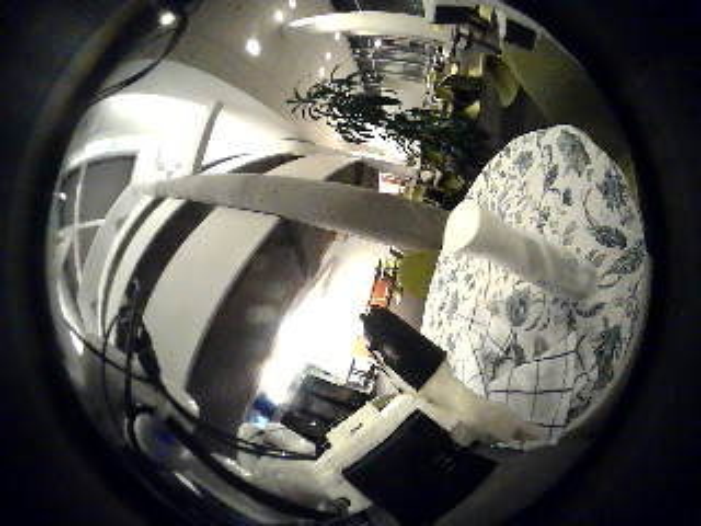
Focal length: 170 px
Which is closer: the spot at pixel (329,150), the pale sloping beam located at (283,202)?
pale sloping beam located at (283,202)
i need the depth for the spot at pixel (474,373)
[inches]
9.5
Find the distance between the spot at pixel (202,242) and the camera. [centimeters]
180.8
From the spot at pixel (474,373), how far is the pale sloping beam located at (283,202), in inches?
90.2
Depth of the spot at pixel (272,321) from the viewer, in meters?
2.581
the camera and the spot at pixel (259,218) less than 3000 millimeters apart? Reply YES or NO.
YES
